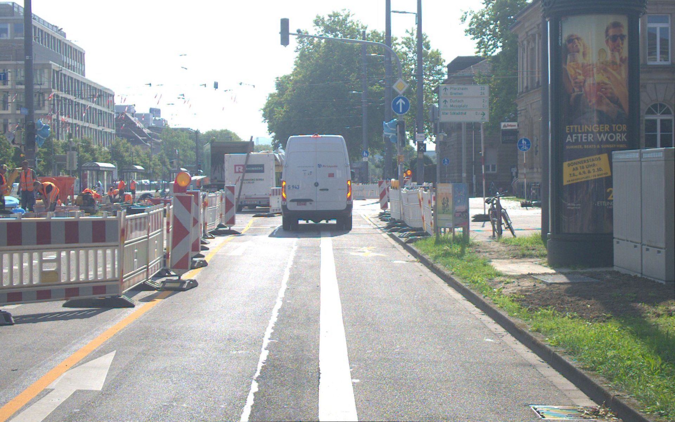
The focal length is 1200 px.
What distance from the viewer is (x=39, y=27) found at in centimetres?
3874

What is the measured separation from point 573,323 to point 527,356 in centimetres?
125

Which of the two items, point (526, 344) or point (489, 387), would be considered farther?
point (526, 344)

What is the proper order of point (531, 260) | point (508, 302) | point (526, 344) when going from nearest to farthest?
point (526, 344) → point (508, 302) → point (531, 260)

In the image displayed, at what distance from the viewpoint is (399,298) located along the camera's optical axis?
50.0 ft

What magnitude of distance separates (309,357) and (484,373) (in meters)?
1.62

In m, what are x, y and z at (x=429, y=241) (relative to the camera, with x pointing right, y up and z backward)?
(1.92, -0.69, -24.46)

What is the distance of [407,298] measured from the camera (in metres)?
15.2

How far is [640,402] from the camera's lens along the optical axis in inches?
307

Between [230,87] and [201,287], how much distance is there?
3674 cm

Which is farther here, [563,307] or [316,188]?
[316,188]

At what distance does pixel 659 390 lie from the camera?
8.10 m

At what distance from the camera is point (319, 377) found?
369 inches

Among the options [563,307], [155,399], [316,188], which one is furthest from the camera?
[316,188]

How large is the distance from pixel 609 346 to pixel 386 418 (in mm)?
2809

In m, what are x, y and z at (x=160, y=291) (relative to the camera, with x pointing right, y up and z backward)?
(-2.35, -1.14, -16.25)

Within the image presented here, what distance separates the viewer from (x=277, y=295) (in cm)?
1554

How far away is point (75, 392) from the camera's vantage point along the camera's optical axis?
327 inches

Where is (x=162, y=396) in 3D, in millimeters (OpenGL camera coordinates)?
(-1206, -1314, -8392)

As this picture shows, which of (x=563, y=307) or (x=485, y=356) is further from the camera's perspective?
(x=563, y=307)

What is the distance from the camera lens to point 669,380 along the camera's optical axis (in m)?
8.23

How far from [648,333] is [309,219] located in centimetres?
2285

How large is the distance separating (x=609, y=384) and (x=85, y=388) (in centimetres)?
371
